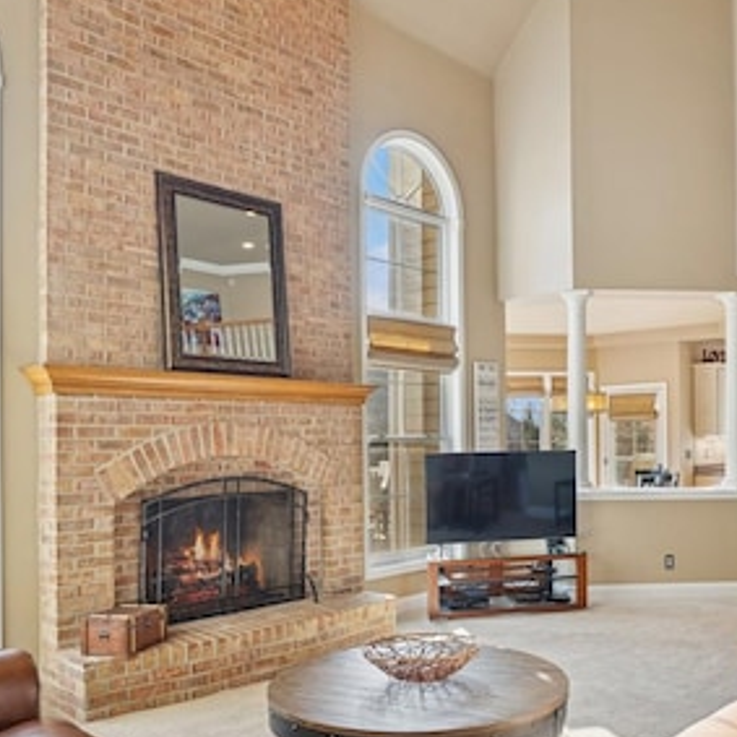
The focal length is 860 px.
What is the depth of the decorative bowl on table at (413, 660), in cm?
284.8
